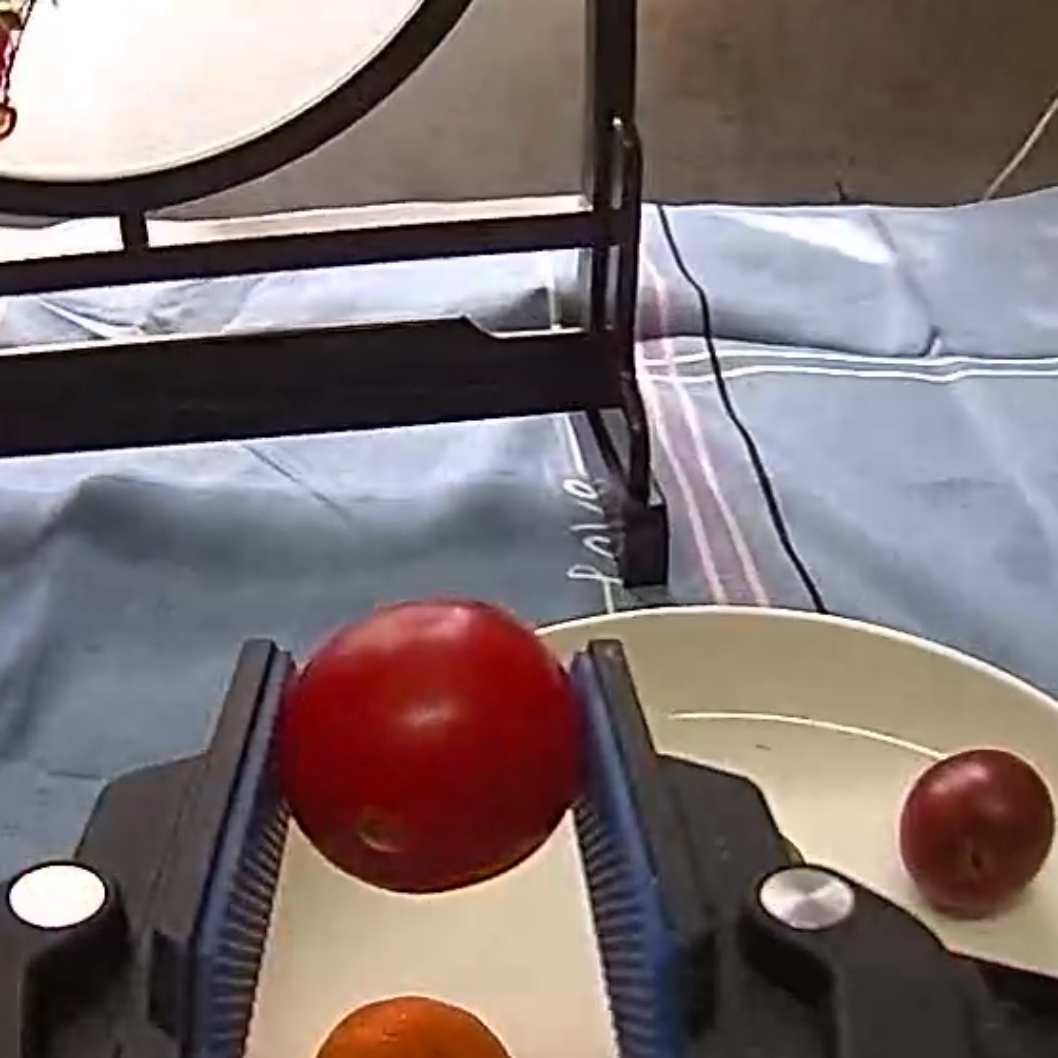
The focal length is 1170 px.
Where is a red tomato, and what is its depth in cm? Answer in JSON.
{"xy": [431, 743], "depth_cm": 10.2}
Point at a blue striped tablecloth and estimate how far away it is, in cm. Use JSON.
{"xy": [65, 663], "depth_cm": 36.5}
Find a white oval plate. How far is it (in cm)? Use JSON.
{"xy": [826, 682], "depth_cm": 31.5}
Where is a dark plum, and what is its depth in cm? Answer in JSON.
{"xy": [973, 828], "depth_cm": 25.0}
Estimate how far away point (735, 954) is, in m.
0.075
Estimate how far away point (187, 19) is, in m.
0.369
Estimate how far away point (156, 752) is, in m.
0.338
